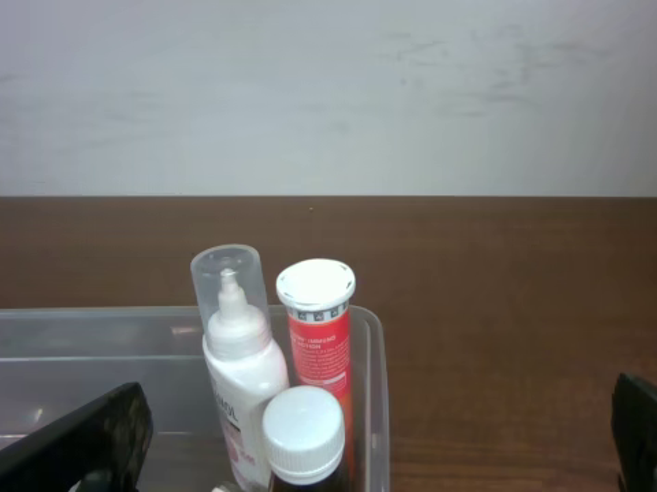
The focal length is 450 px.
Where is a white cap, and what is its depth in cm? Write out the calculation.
Location: (304, 428)
Endpoints: (266, 440), (343, 430)
Span in pixels = sqrt((343 - 266)**2 + (440 - 430)**2) = 78 px
Physical span ~ 2.8 cm
Depth = focal length * physical span / span in pixels = 450 * 2.8 / 78 = 16.2 cm
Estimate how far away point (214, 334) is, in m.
0.201
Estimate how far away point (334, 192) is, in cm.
65.0
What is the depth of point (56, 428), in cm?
6.8
